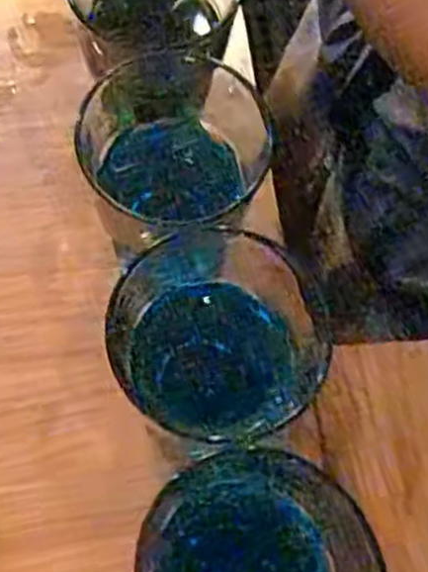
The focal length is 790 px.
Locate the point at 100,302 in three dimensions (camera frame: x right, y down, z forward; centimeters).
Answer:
(-6.5, 0.9, 45.4)

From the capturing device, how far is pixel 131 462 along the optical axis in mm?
429

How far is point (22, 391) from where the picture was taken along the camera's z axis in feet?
1.420

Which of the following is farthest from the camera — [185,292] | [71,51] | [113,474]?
[71,51]

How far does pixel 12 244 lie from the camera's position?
0.460m

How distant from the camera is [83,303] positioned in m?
0.452

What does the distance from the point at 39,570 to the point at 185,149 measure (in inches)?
8.86

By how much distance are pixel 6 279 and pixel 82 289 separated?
45 millimetres

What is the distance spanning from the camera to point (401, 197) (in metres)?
0.542

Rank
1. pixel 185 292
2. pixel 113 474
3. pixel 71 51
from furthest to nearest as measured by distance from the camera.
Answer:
pixel 71 51
pixel 113 474
pixel 185 292

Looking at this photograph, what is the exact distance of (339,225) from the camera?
550mm

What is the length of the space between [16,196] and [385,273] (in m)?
0.248

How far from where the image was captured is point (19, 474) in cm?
42.1

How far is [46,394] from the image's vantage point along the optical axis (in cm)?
43.4

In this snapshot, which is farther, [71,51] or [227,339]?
[71,51]

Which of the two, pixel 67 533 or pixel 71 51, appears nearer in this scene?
pixel 67 533

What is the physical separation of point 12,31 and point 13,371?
9.13 inches

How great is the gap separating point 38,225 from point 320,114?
8.17 inches

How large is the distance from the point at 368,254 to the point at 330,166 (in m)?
0.064

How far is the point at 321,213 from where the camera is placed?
554mm

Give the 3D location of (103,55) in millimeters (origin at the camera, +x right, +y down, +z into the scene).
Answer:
(-61, -127, 425)

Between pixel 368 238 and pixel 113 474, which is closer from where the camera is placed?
pixel 113 474

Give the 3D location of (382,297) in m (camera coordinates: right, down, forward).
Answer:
(0.110, 0.006, 0.540)
